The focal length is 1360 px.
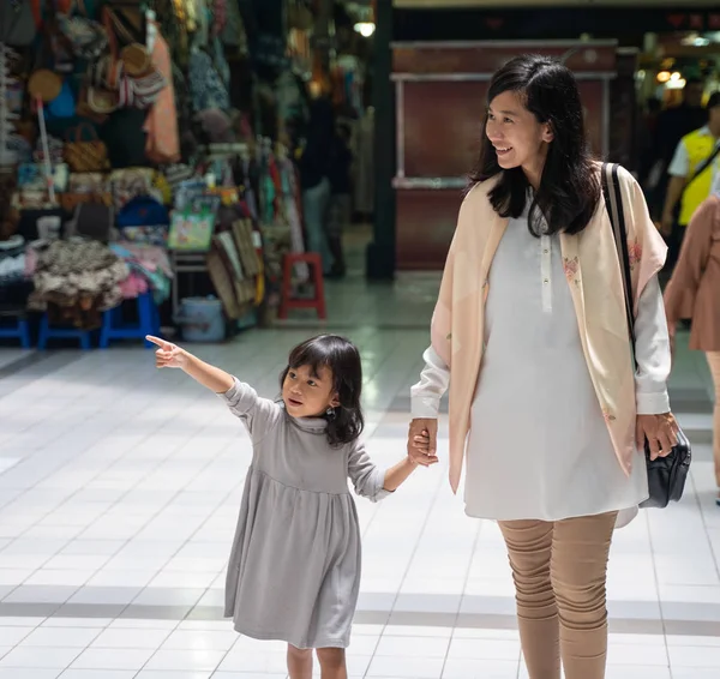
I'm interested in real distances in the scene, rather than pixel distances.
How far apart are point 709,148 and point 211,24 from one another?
4.69 meters

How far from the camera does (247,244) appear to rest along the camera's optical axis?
10.6 m

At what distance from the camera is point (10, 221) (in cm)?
1012

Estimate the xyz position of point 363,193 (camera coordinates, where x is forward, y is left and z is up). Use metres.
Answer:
(21.86, -0.05, 2.34)

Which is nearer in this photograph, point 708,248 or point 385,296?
point 708,248

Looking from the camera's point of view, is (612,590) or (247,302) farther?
(247,302)

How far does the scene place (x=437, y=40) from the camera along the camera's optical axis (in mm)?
14492

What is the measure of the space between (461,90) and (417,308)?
2.90 m

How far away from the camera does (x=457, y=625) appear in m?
4.29

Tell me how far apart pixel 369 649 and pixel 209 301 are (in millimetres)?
6257

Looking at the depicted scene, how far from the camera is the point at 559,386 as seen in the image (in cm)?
301

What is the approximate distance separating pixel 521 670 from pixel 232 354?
6.01 meters

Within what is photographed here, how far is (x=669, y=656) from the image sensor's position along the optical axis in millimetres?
3994

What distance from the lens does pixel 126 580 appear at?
4.80 meters

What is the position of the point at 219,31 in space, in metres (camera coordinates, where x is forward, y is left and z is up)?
(12.08, 1.25, 2.73)

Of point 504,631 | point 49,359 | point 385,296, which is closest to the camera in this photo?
point 504,631

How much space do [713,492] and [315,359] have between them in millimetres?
3321

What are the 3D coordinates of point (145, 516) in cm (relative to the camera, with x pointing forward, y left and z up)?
(567, 89, -74)

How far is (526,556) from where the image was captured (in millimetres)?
3203

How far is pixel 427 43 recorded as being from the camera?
13.7 meters

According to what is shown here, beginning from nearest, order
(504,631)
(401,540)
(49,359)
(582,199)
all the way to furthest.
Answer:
(582,199), (504,631), (401,540), (49,359)

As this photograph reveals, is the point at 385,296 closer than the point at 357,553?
No

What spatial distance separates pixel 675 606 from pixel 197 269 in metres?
6.30
